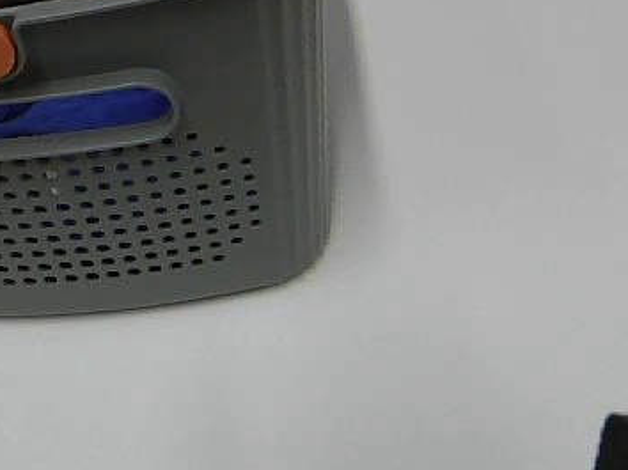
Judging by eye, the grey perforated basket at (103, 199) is 37.5 cm from the camera.
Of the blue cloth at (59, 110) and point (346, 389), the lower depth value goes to the blue cloth at (59, 110).
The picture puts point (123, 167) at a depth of 36.5 cm.
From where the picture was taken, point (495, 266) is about 44.9 cm away.
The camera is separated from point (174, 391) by 41.2 cm.
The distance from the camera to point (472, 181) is 49.0 cm.
